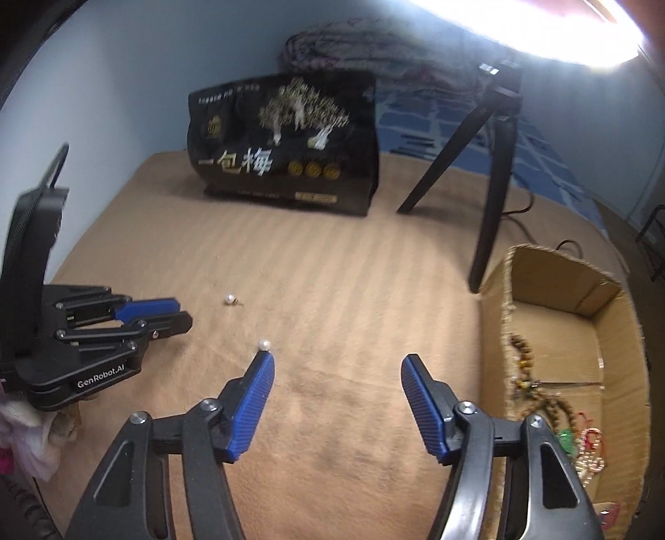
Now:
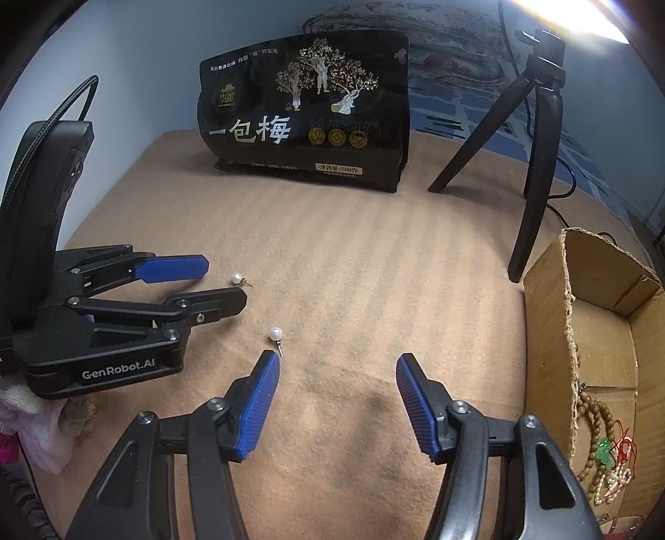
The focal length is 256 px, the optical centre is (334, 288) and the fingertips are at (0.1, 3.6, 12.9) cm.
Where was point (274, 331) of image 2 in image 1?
[263, 342]
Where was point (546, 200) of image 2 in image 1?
[501, 219]
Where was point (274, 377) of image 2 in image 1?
[268, 378]
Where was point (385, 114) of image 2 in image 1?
[356, 147]
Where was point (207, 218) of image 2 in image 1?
[200, 242]
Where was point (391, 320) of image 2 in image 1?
[360, 331]
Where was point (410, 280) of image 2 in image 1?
[377, 296]
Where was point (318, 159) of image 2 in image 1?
[298, 188]
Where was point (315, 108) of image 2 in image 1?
[294, 143]
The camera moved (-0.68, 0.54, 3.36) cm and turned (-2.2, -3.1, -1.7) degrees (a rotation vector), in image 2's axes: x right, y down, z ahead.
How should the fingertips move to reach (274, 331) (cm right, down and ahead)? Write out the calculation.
Match in image 1: (263, 342)
Lens distortion: small
Without the rotation = (263, 342) rotated by (2.2, 3.1, 1.7) degrees = (277, 329)
Disparity in x = 277 - 274 = 3 px, too small to triangulate
Depth by eye ~ 15.7 cm
Right of the camera = (x - centre x) * depth / focal length = (274 - 334) * 15.7 / 256 = -3.7 cm
Down from the camera = (y - centre y) * depth / focal length = (331 - 288) * 15.7 / 256 = 2.6 cm
From the fingertips = (right, down, depth) - fingertips = (-3.7, 2.6, 15.7) - (0.1, 3.6, 12.9) = (-3.8, -1.0, 2.8) cm
Between the fingers? no
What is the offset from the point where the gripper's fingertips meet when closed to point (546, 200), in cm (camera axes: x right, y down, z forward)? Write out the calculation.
Match in image 1: (501, 219)
Lens distortion: too large to triangulate
Depth by eye ~ 13.2 cm
Right of the camera ~ 15.7 cm
Down from the camera ~ -6.5 cm
From the fingertips = (right, down, depth) - fingertips = (15.7, -6.5, 13.2) - (0.1, 3.6, 12.9) = (15.6, -10.1, 0.3) cm
Between the fingers? no
